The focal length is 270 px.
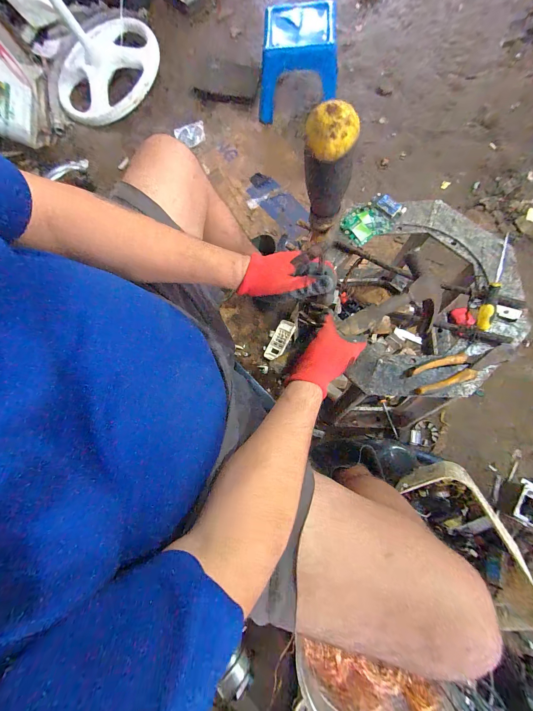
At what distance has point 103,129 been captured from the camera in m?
1.112

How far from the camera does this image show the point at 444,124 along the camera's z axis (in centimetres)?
103.8

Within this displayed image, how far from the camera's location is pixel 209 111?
105.2 cm

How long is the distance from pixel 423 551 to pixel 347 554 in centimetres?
8.1

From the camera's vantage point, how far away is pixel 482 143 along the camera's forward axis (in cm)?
101.2

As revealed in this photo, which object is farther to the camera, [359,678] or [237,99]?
[237,99]

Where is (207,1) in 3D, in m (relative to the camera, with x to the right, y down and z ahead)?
(-0.248, -1.495, 1.121)

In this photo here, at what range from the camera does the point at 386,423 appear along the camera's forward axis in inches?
29.39

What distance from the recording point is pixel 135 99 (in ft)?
3.446

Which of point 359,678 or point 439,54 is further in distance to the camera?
point 439,54

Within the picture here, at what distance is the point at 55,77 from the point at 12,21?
19.6 cm

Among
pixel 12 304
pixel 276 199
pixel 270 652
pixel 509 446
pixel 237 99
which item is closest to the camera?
pixel 12 304

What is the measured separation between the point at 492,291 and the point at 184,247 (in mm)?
521

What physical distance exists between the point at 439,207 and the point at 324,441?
0.614 meters

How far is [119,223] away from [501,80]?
170.1 cm

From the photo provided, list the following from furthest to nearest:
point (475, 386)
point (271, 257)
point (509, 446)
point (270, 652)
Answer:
point (509, 446) > point (270, 652) > point (475, 386) > point (271, 257)

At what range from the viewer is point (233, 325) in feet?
2.874

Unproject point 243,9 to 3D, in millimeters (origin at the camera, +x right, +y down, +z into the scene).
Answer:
(-91, -1392, 1069)

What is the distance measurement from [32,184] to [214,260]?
0.196 meters

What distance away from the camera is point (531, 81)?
1.097 m

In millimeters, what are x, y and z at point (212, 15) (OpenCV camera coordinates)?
(-232, -1449, 1131)

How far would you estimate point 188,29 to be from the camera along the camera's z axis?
1.196 meters

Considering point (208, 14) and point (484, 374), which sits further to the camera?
point (208, 14)
